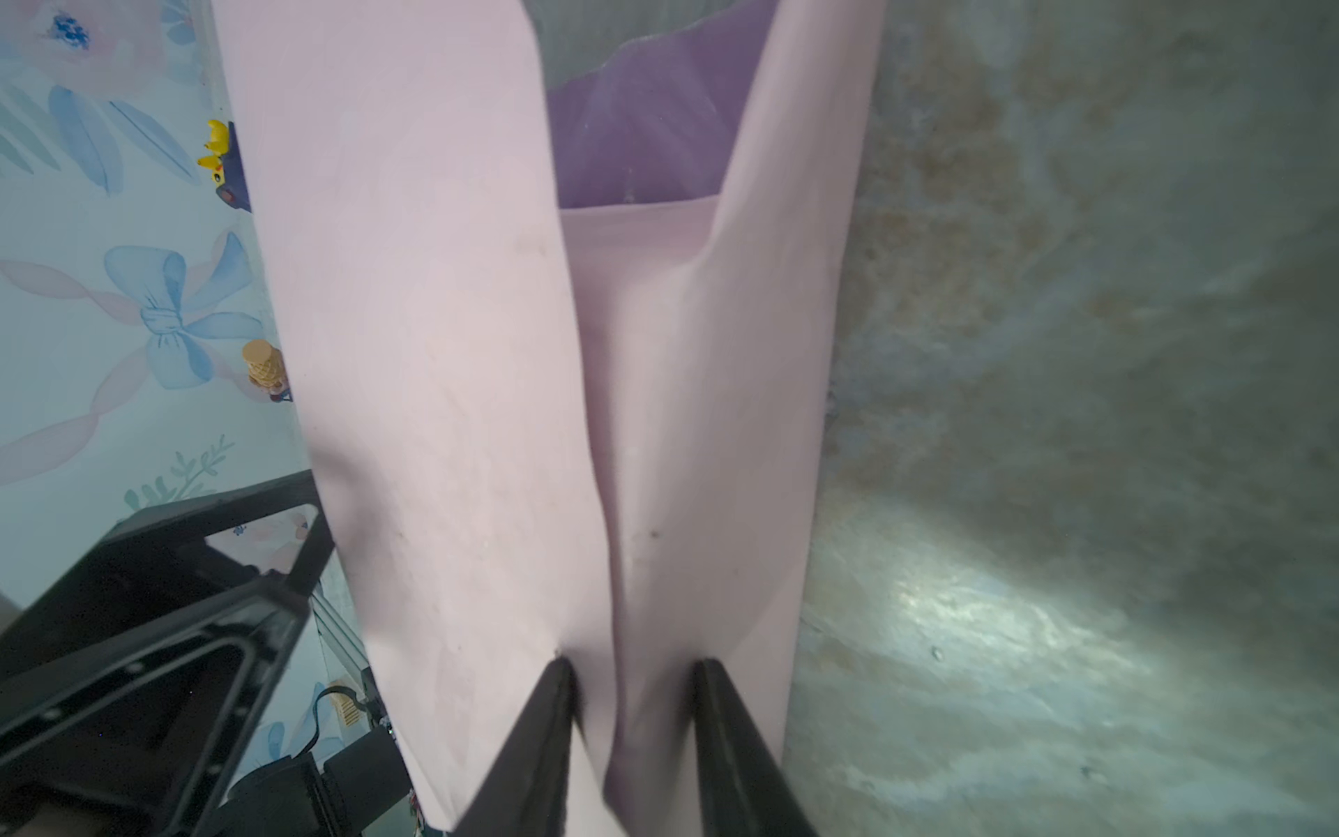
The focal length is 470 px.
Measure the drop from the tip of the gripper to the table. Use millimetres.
64 millimeters.
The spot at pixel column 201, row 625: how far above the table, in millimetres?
118 millimeters.
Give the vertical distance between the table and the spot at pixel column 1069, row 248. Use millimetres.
0 millimeters.
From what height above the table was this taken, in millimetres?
124 millimeters.
